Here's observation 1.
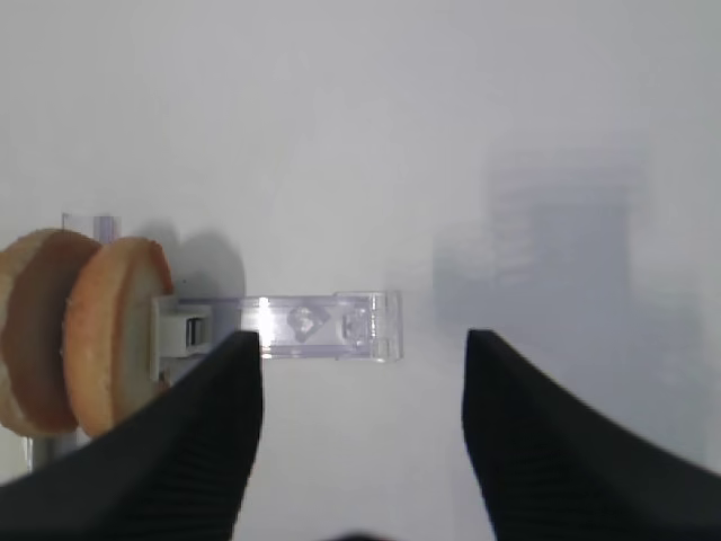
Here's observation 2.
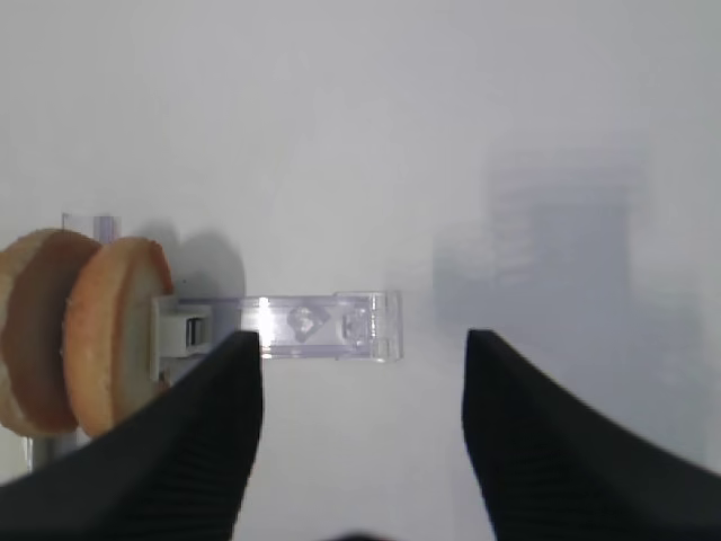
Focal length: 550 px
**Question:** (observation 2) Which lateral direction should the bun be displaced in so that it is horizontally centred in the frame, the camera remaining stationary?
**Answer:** right

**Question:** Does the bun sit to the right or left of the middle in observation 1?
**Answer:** left

